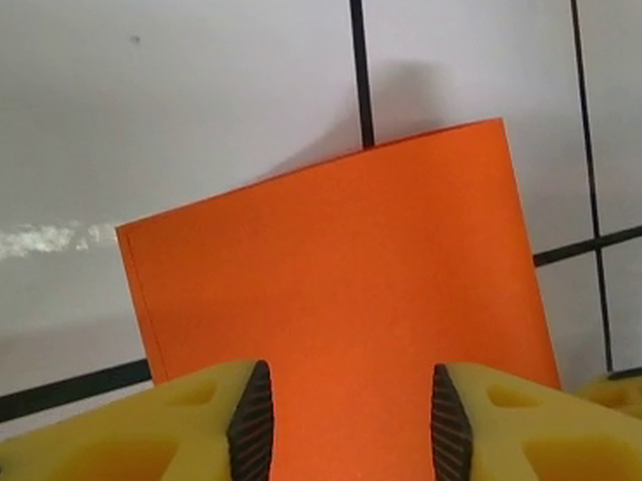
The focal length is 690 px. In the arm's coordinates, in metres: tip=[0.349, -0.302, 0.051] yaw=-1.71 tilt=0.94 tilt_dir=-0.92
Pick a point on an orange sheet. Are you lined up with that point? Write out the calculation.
Orange sheet: pixel (374, 265)
Spot straight below the gripper: (195, 358)
Gap right in the picture ≈ 0.040 m
Gap up in the picture ≈ 0.017 m
Picture right, in the arm's axes = (cos(yaw), sin(yaw)) = (cos(-1.71), sin(-1.71)) = (-0.139, -0.990)
Picture up, in the arm's axes = (-sin(yaw), cos(yaw)) = (0.990, -0.139)
Move = gap right * picture right + gap up * picture up = 0.040 * (-0.139, -0.990) + 0.017 * (0.990, -0.139) = (0.011, -0.042) m
Target = tip + move = (0.349, -0.302) + (0.011, -0.042) = (0.360, -0.344) m
Length of the move = sqrt(0.011^2 + (-0.042)^2) = 0.043 m
Lined up (within 0.02 m)? 0.043 >= 0.02, so no
